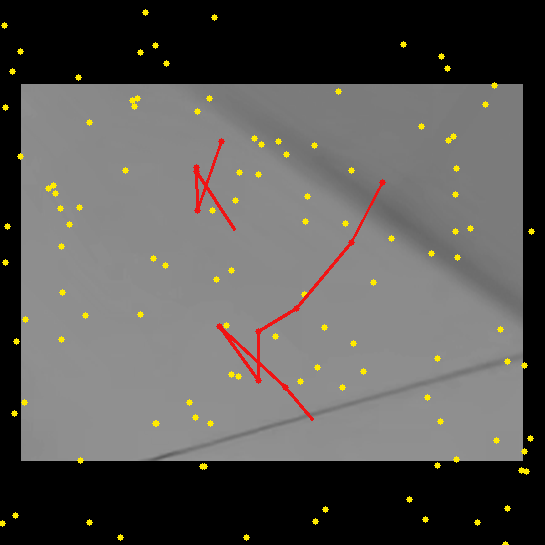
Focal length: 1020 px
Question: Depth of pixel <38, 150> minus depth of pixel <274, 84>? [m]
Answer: -0.275

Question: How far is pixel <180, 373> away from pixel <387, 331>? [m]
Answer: 0.216

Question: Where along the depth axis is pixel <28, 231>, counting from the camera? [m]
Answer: 0.677

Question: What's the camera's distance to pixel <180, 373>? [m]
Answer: 0.592

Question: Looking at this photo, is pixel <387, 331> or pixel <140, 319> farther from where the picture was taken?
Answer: pixel <387, 331>

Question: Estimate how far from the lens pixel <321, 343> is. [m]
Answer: 0.698

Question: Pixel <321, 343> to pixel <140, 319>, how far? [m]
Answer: 0.136

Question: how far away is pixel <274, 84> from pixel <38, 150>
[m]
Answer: 0.346

